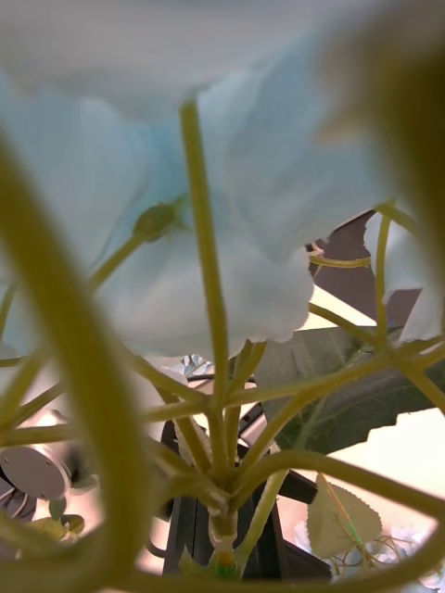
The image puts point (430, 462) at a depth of 47.2 centimeters.
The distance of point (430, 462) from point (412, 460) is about 2.2 centimeters.
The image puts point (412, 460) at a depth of 48.4 centimeters.
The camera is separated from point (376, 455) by 50.5 centimeters.
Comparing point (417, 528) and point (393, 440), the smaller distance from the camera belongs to point (417, 528).
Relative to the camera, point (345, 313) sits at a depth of 78.8 centimeters.
